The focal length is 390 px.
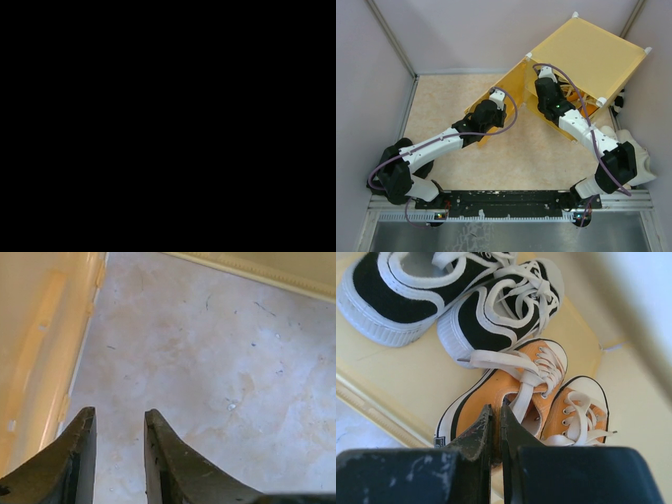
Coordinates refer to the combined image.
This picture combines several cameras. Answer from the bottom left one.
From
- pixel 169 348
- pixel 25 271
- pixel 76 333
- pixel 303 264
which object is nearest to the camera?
pixel 25 271

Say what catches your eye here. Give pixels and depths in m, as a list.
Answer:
- desk (261,389): 0.362 m

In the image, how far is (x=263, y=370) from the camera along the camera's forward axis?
36.7cm

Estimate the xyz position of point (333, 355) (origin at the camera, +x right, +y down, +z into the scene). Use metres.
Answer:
(0.154, -0.021, 0.382)

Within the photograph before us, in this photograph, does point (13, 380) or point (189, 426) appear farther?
point (189, 426)

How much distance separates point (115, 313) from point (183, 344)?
6.9 cm

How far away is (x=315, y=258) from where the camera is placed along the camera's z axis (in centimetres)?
40.0

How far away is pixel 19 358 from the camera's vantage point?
0.744 ft

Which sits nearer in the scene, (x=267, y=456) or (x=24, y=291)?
(x=24, y=291)

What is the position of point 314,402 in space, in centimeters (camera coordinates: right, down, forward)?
(13.2, 2.2, 36.8)

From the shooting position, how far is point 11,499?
0.220ft

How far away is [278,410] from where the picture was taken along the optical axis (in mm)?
360

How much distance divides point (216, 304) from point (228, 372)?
0.219 ft

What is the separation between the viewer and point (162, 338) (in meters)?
0.357

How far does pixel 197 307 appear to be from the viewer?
0.370 metres

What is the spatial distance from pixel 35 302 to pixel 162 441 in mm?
159

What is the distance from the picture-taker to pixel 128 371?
34.4 centimetres

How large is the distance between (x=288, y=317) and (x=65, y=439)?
0.320 meters
